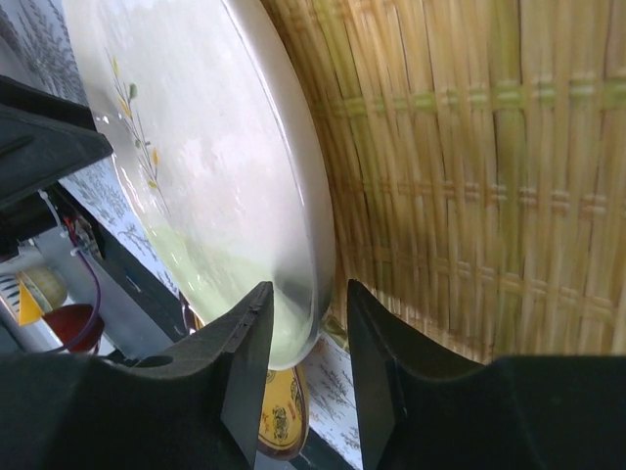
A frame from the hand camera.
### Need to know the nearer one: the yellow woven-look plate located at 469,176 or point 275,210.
the yellow woven-look plate located at 469,176

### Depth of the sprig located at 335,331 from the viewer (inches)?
approx. 6.8 in

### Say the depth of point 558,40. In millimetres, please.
approx. 78 mm

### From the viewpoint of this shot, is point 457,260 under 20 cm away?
yes

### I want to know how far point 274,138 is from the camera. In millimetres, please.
approx. 125 mm

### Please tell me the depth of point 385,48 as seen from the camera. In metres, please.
approx. 0.104 m

